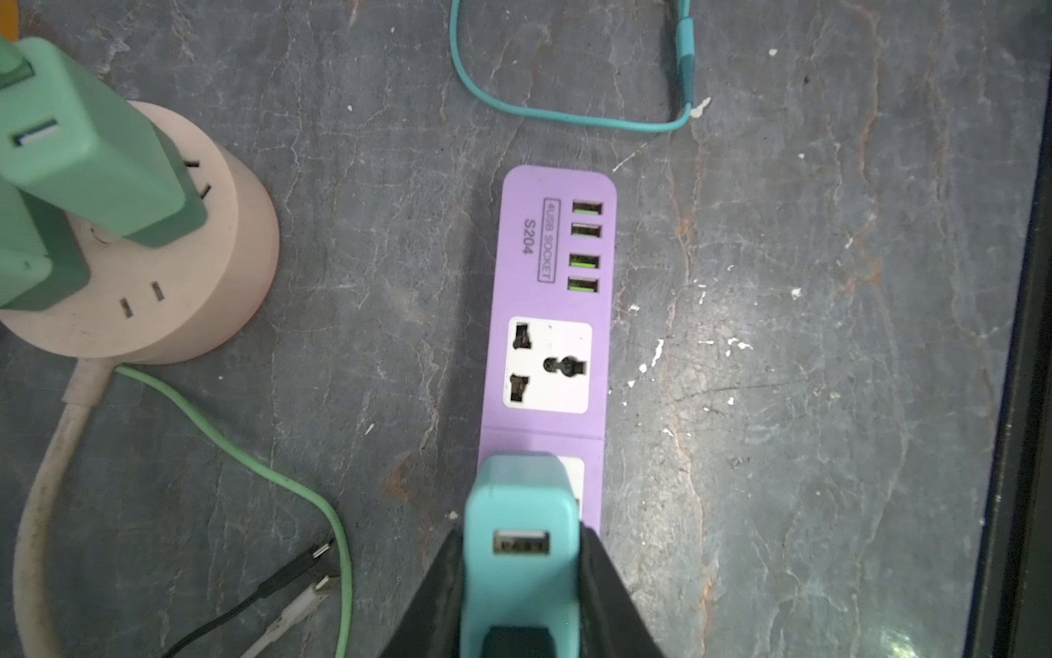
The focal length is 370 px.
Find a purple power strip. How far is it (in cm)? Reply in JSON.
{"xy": [556, 204], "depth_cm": 15.4}
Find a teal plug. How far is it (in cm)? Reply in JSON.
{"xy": [520, 515], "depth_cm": 7.9}
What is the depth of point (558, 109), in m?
0.193
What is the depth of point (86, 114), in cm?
10.7
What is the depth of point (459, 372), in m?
0.174
